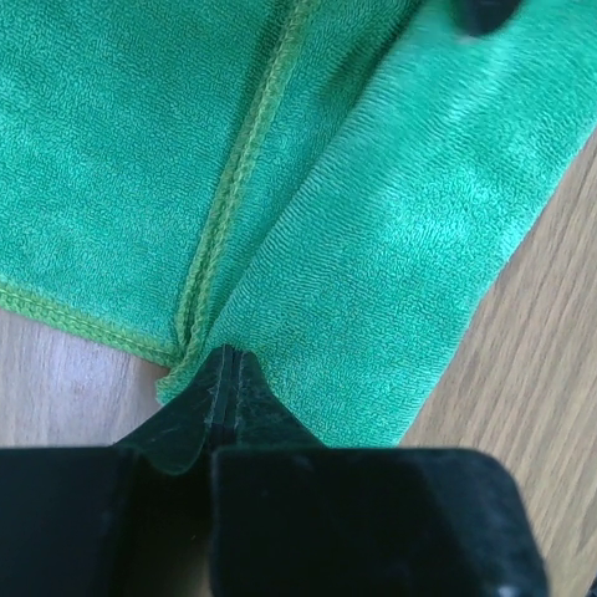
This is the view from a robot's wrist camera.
**Sideways, where's the green towel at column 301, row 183 compared to the fingertips?
(a) 21 millimetres to the left
(b) 21 millimetres to the right**
(b)

**how far forward along the gripper's axis is the green towel relative to the finger tips
(a) 63 millimetres
(b) 42 millimetres**
(b)

